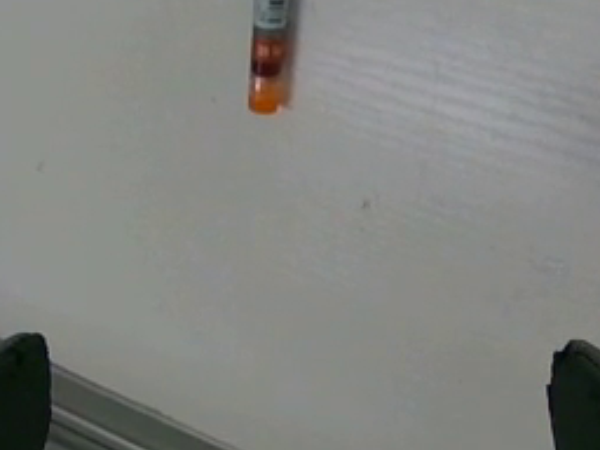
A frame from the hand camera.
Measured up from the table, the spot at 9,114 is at 0.0 inches.
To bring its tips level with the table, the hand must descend 4.7 inches.
